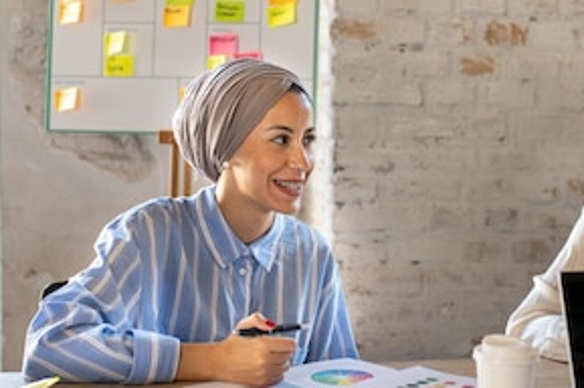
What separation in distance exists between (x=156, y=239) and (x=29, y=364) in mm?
404

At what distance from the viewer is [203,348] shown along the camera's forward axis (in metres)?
2.17

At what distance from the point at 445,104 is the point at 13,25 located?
1.48 metres

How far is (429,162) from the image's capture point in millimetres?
3657

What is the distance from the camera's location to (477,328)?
12.3 ft

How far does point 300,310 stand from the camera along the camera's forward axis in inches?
101

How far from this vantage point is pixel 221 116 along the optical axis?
8.45 ft

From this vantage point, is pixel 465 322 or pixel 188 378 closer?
pixel 188 378

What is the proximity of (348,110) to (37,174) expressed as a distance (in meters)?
1.15

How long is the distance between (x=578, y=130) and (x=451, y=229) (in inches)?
20.4

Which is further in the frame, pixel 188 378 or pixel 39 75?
pixel 39 75

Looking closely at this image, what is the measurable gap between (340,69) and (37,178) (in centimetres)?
115

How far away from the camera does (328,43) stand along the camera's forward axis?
3.67 meters

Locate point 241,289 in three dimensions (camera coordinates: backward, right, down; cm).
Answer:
(-252, -11, 20)

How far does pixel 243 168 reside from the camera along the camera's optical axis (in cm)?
257

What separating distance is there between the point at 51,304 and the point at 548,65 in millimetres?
2004

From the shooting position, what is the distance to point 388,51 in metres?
3.63

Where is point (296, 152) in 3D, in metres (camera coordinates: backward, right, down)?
(-2.57, 0.01, -0.09)

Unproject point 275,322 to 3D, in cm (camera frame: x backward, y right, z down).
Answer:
(-255, -3, 27)

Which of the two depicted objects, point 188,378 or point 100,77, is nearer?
point 188,378

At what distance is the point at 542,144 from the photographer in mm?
3695
